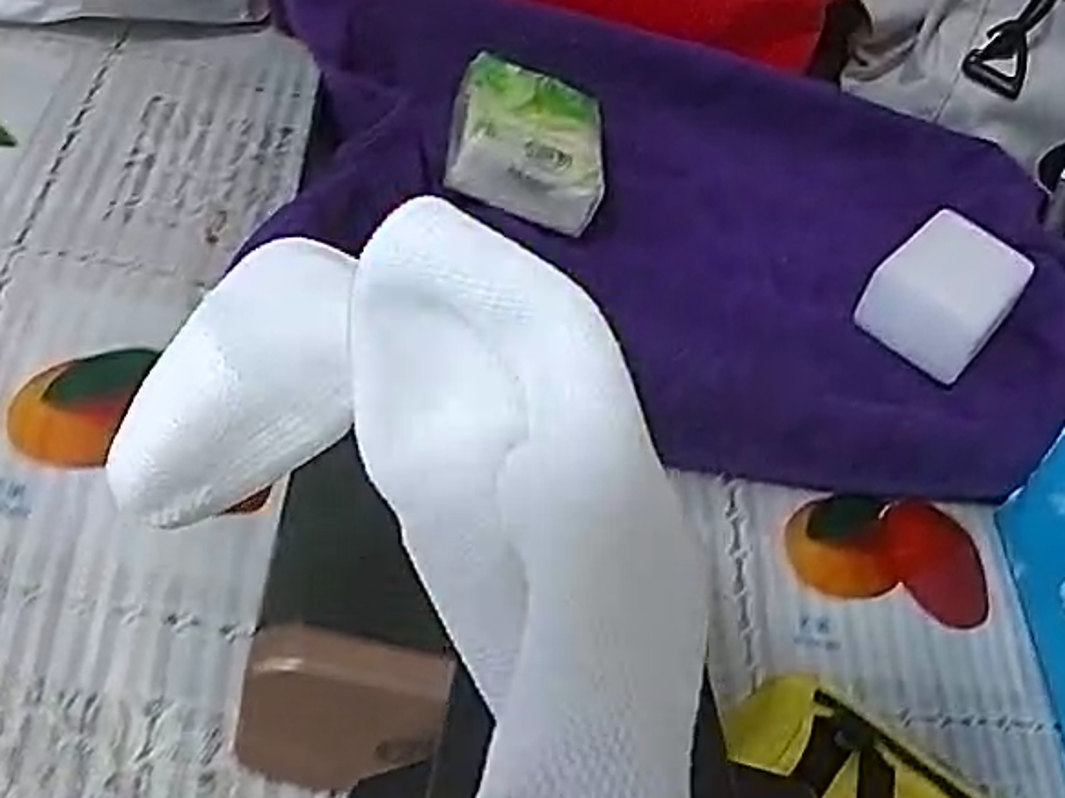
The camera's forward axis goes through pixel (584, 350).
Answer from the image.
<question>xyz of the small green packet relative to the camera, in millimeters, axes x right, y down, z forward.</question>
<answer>-15, -90, 395</answer>
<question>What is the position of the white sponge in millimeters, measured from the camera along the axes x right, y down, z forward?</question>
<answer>147, -41, 427</answer>
